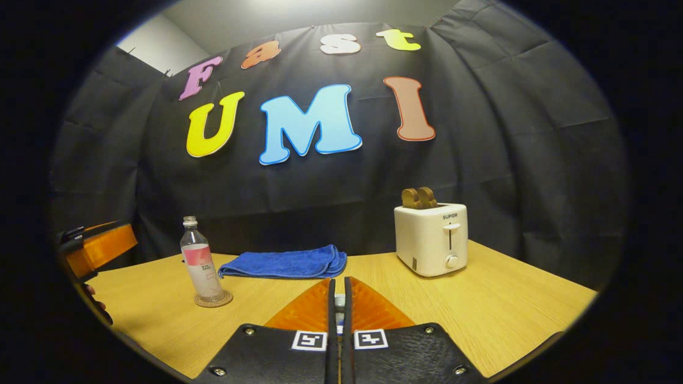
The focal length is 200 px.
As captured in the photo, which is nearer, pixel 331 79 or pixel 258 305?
pixel 258 305

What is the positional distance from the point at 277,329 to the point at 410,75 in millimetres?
895

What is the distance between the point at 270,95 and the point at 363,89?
14.39 inches

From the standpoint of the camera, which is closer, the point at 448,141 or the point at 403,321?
the point at 403,321

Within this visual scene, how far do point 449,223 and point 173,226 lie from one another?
965mm

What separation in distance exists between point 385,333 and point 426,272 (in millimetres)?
340

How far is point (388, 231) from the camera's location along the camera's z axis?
1.889 feet

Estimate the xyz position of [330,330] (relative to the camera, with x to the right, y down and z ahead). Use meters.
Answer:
(-0.005, 0.075, 0.070)

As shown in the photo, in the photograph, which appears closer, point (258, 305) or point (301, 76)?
point (258, 305)

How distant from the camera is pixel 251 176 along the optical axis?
0.608m

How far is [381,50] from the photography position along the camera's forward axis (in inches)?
25.78

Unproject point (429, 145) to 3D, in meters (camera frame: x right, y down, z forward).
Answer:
(0.300, -0.180, 0.598)

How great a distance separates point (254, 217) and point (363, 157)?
16.54 inches

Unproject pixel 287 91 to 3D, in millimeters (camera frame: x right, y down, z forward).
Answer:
(-207, -446, 643)

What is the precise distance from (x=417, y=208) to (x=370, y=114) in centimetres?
39.9

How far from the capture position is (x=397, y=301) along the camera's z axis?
0.931 ft

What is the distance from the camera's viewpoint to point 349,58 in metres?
0.656

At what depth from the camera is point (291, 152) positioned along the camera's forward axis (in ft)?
1.991

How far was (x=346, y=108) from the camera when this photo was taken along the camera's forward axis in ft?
2.019

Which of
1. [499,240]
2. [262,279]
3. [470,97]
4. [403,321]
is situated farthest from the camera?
[470,97]

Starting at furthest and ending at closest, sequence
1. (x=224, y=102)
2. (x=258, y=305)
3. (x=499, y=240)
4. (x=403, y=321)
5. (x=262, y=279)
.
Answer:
(x=224, y=102) > (x=499, y=240) > (x=262, y=279) > (x=258, y=305) > (x=403, y=321)

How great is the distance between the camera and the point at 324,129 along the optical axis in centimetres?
60.7

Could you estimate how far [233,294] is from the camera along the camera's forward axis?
0.323 m
